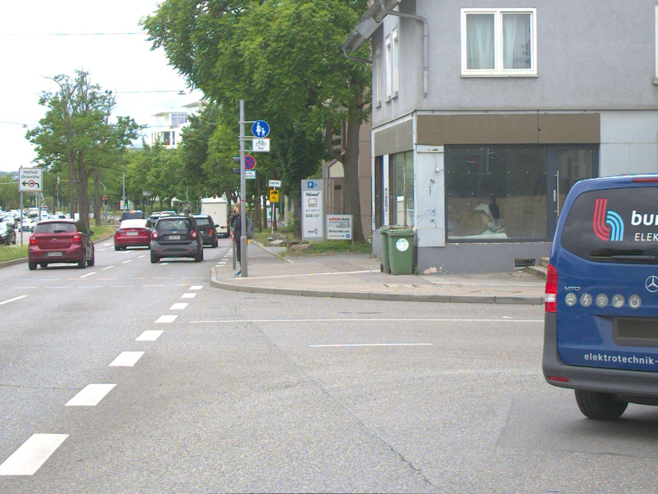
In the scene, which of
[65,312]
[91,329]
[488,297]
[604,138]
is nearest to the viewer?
[91,329]

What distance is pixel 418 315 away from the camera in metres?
21.6

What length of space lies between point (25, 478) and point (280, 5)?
39792 millimetres

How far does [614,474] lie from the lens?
28.3ft

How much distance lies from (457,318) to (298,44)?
2604 centimetres

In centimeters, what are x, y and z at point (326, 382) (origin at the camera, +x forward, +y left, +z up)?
(1313, 2, -126)

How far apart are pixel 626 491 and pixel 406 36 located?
28098mm

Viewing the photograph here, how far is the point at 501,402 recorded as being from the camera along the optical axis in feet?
39.7

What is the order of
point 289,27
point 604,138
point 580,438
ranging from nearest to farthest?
point 580,438 → point 604,138 → point 289,27

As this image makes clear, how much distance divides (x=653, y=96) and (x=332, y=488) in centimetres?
2490

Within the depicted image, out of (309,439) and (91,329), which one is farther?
(91,329)

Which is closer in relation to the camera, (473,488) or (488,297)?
(473,488)

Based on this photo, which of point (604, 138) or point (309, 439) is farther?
point (604, 138)

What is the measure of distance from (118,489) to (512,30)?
2466cm

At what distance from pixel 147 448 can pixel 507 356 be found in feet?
25.6

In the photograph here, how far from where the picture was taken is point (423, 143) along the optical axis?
32613 mm

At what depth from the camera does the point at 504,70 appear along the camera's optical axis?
31177mm

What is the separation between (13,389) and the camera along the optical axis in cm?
1231

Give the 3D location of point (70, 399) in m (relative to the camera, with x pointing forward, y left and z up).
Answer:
(11.77, 2.17, -1.26)

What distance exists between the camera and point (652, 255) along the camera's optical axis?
9.64 meters

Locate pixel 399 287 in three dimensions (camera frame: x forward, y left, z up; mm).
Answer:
(26723, -1342, -760)

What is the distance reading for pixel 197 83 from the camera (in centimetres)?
5030

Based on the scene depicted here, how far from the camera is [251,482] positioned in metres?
8.05
